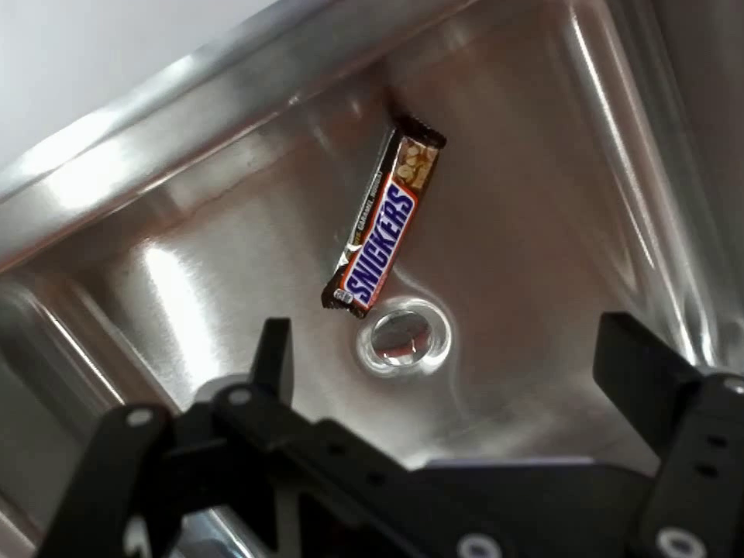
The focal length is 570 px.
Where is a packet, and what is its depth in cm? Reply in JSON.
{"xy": [381, 225], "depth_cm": 34.1}
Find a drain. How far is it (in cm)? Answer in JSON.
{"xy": [401, 338], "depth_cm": 39.4}
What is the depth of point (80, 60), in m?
0.321
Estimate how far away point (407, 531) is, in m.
0.073
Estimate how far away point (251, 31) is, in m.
0.217
